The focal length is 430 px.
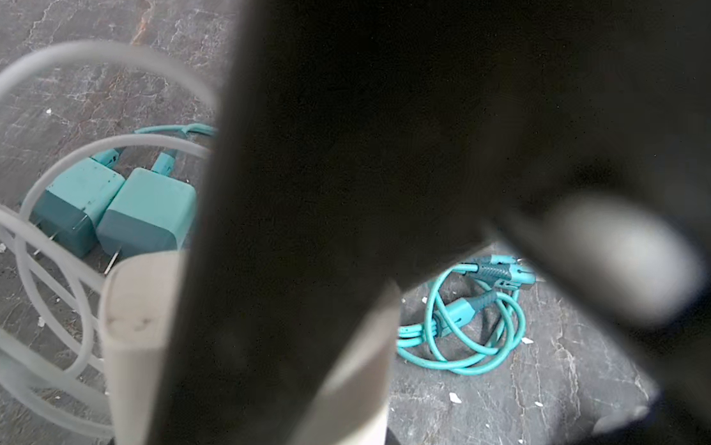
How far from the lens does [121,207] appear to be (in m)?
0.210

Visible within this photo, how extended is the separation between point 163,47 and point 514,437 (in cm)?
34.6

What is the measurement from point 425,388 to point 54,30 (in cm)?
37.1

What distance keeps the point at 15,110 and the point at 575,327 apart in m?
0.382

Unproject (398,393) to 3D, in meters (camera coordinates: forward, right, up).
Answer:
(0.229, 0.019, -0.080)

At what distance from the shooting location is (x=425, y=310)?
0.246 metres

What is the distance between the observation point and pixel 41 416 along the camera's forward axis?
17.0cm

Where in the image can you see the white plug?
(140,366)

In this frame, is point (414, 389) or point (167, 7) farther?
point (167, 7)

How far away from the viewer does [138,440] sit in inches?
2.18

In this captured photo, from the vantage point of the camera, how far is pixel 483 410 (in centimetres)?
23.9

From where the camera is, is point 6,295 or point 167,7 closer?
point 6,295

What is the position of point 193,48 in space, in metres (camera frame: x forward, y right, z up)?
(0.338, -0.136, 0.139)

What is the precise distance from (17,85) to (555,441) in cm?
38.6

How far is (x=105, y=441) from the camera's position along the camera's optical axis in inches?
6.84

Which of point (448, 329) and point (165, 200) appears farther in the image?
point (448, 329)

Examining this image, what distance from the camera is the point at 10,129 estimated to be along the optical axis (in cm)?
24.5

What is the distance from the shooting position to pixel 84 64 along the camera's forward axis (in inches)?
11.66
